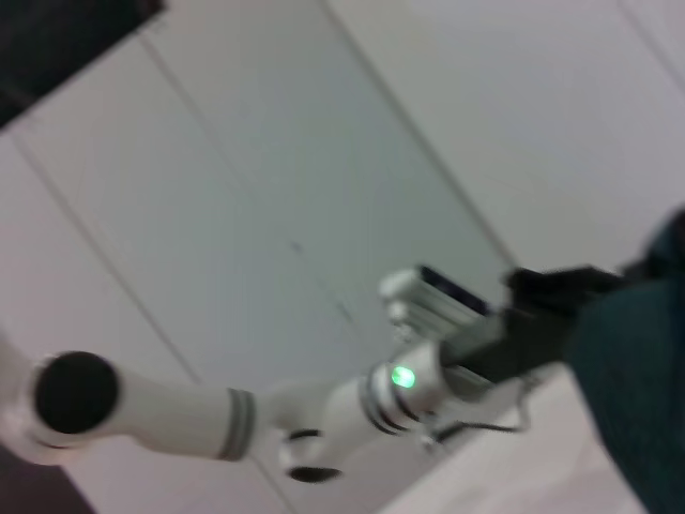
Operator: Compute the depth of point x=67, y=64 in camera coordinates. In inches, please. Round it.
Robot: 177 inches.
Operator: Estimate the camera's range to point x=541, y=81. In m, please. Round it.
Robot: 0.86 meters.
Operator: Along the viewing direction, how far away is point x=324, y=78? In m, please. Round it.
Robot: 1.47 meters.
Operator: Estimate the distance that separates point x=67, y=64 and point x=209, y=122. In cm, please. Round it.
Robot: 355 centimeters.
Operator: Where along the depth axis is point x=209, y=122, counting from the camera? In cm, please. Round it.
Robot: 150 centimeters.
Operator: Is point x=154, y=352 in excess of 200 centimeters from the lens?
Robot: No.
